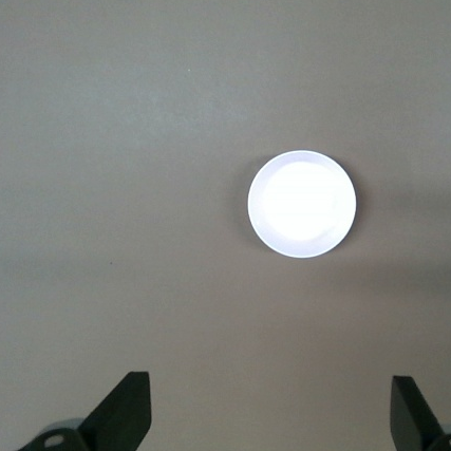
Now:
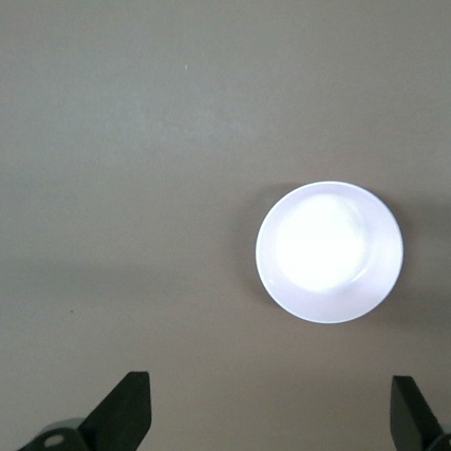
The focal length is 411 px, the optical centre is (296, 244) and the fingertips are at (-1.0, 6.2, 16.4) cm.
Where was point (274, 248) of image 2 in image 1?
[262, 210]
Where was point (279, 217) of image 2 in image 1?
[262, 183]
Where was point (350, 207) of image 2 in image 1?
[319, 173]
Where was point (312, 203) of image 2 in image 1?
[289, 169]
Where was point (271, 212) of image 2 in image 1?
[256, 179]
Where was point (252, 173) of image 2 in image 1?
[241, 150]
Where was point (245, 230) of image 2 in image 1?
[237, 196]
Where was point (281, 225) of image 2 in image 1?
[265, 189]
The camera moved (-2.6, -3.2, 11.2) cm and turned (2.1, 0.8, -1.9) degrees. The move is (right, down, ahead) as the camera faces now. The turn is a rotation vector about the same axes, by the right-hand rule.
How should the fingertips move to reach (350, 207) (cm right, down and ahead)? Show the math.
Same point in image 1: (319, 173)
Lens distortion: small
Corrected for the turn = (319, 173) rotated by (-2.1, -0.8, 1.9) degrees = (315, 189)
Disparity in x = 315 - 350 = -35 px
Pixels from centre = 315 - 296 = 19 px
Depth = (focal length * move right - pixels from centre * move ahead) / disparity = (411 * (-2.6) - 19 * 11.2) / (-35) = (-1068.6 - 212.8) / (-35) = -1281.4 / (-35) = 36.6 cm
Right of the camera = (x - centre x) * depth / focal length = (350 - 296) * 36.6 / 411 = 4.8 cm
Down from the camera = (y - centre y) * depth / focal length = (207 - 244) * 36.6 / 411 = -3.3 cm
From the fingertips = (right, down, depth) - fingertips = (4.8, -3.3, 36.6) - (-1.0, 6.2, 16.4) = (5.8, -9.5, 20.2) cm
Between the fingers? no
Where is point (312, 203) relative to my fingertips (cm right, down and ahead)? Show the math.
Same point in image 1: (289, 169)
Lens distortion: small
Corrected for the turn = (289, 169) rotated by (-2.1, -0.8, 1.9) degrees = (286, 184)
Disparity in x = 286 - 312 = -26 px
Pixels from centre = 286 - 296 = -10 px
Depth = (focal length * move right - pixels from centre * move ahead) / disparity = (411 * (-2.6) - (-10) * 11.2) / (-26) = (-1068.6 - (-112)) / (-26) = -956.6 / (-26) = 36.8 cm
Right of the camera = (x - centre x) * depth / focal length = (312 - 296) * 36.8 / 411 = 1.4 cm
Down from the camera = (y - centre y) * depth / focal length = (203 - 244) * 36.8 / 411 = -3.7 cm
From the fingertips = (right, down, depth) - fingertips = (1.4, -3.7, 36.8) - (-1.0, 6.2, 16.4) = (2.4, -9.9, 20.4) cm
Between the fingers? no
